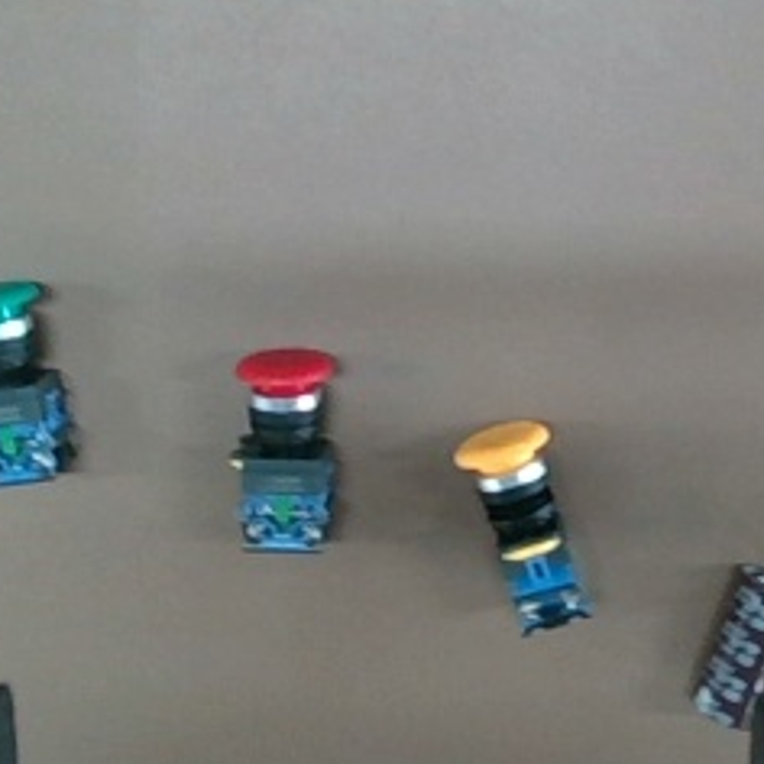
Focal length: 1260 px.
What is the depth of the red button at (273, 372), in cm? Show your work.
Physical span ≈ 3.8 cm
Opposite edges: (237, 372), (335, 372)
Span in the image = 335 - 237 = 98 px
Distance from the camera = focal length · physical span / span in the image = 1260 · 3.8 / 98 = 48.9 cm
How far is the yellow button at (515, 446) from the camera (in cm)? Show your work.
Physical span ≈ 3.9 cm
Opposite edges: (454, 461), (549, 438)
Span in the image = √((549 - 454)² + (461 - 438)²) = 98 px
Distance from the camera = focal length · physical span / span in the image = 1260 · 3.9 / 98 = 50.1 cm
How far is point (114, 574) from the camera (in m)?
0.533
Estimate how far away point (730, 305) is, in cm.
51.5
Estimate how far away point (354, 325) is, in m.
0.516
